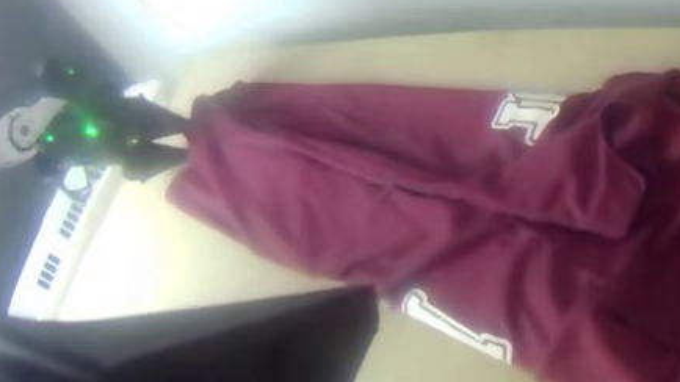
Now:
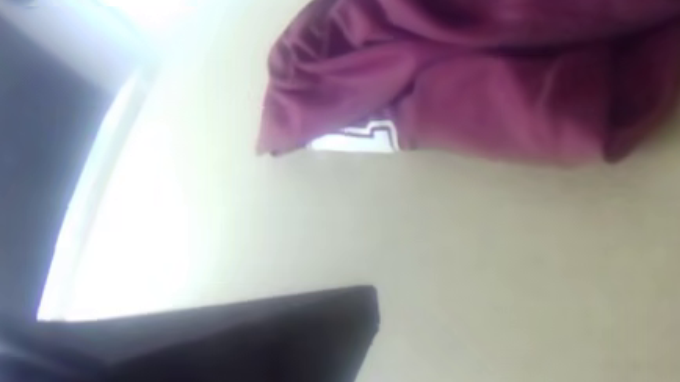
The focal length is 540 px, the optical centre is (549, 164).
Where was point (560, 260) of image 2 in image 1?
out of view
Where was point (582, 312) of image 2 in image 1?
out of view
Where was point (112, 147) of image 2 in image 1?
hidden
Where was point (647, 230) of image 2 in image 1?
out of view
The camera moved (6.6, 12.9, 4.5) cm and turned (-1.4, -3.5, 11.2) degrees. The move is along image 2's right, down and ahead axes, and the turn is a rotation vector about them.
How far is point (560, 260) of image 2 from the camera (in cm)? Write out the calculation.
Same point in image 1: out of view, so can't triangulate
Depth ≈ 22.3 cm
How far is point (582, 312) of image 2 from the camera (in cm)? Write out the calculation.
Same point in image 1: out of view, so can't triangulate
Depth ≈ 20.7 cm
